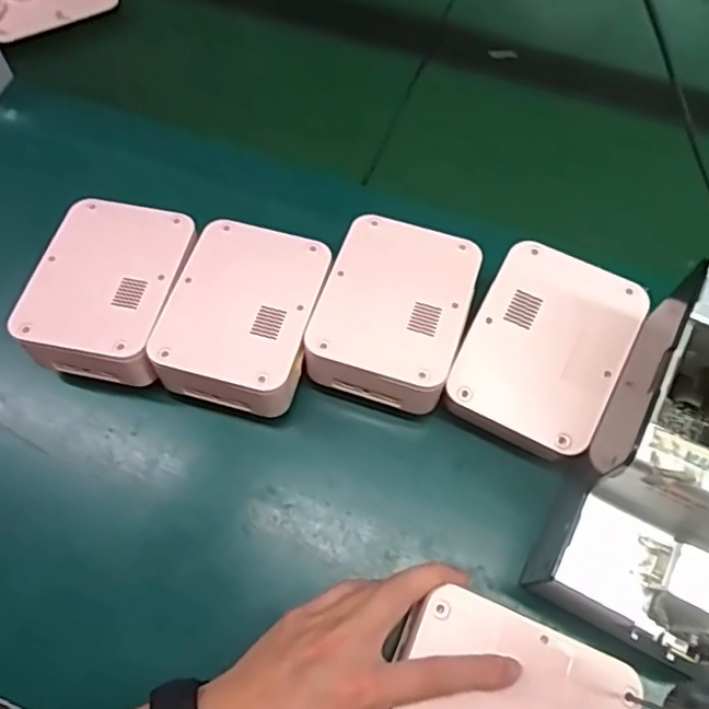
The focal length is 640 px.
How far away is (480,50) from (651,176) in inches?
8.15

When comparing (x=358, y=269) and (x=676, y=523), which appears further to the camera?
(x=358, y=269)

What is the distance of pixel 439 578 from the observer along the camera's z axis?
374mm

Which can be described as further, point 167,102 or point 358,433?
point 167,102

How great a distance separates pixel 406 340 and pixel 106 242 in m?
0.230

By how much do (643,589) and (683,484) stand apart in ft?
0.253

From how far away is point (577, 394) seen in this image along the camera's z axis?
413 millimetres

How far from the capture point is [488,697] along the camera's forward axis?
342 millimetres

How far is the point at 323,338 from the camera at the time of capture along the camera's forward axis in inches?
16.57

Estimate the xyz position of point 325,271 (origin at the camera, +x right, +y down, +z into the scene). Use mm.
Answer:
(-21, -58, 449)

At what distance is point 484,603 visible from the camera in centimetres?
35.8

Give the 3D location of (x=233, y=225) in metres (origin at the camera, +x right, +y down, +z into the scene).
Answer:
(-0.090, -0.095, 0.470)

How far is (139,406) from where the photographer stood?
1.555 feet

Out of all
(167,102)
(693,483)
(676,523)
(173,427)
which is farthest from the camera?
(167,102)

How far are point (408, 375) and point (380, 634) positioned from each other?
0.499 feet

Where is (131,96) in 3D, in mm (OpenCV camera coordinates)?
(-227, -262, 642)

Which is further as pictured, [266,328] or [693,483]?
[266,328]

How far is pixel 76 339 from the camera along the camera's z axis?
0.425m

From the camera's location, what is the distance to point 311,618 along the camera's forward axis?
0.358 metres

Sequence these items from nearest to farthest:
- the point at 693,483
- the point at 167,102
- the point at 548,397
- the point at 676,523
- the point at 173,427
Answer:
the point at 693,483, the point at 676,523, the point at 548,397, the point at 173,427, the point at 167,102

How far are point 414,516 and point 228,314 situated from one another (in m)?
0.187

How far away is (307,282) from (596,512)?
233 millimetres

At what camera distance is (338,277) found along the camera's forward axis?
17.54 inches
